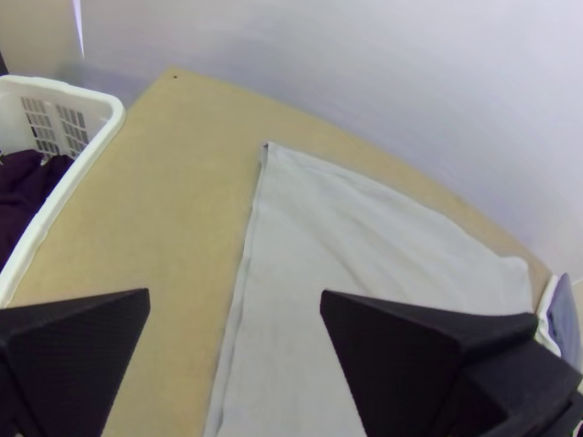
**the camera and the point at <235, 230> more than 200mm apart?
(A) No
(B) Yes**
(B) Yes

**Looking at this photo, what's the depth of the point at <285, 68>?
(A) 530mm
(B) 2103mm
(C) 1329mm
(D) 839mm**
(A) 530mm

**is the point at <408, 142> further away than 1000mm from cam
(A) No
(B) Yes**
(A) No

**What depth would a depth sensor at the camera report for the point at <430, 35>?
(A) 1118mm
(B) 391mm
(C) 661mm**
(B) 391mm

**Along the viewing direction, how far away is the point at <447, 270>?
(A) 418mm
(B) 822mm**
(A) 418mm

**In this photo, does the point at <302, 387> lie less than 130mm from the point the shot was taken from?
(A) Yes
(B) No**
(B) No

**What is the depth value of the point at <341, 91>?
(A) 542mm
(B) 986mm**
(A) 542mm

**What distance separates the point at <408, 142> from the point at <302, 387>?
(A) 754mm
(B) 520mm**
(B) 520mm

